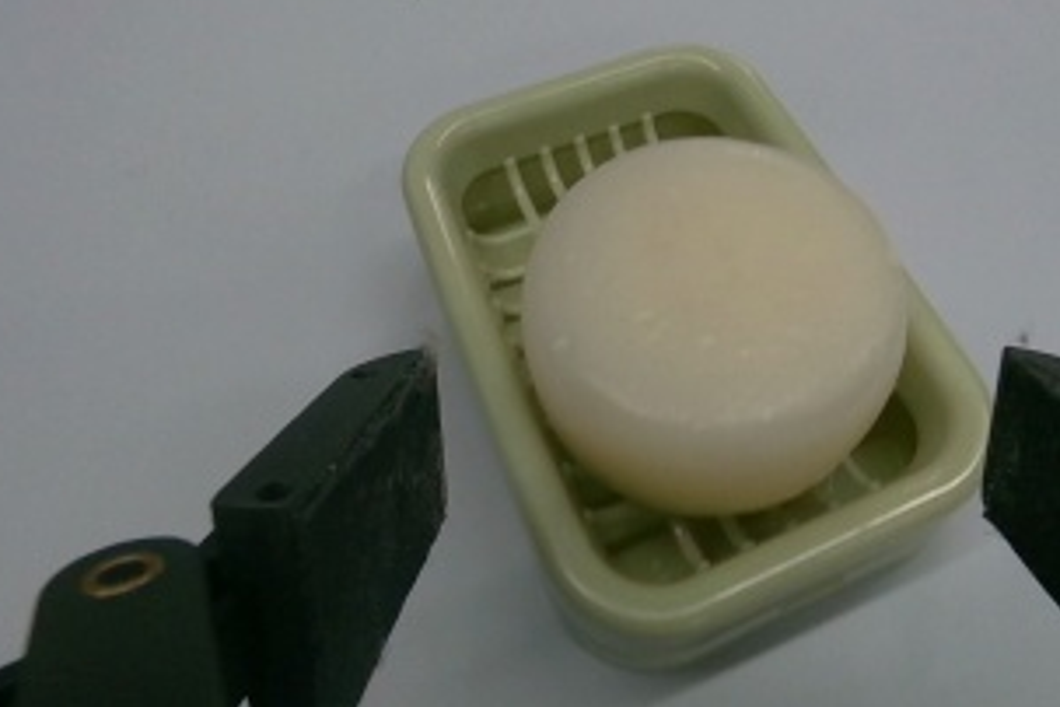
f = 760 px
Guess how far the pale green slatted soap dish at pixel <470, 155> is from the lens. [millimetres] Approx. 171 millimetres.
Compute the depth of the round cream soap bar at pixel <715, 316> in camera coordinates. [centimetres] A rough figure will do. Approx. 13 centimetres.
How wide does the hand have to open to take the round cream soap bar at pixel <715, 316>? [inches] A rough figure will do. Approx. 3 inches.
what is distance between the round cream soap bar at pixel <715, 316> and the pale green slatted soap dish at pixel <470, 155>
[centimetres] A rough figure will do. Approx. 8 centimetres.
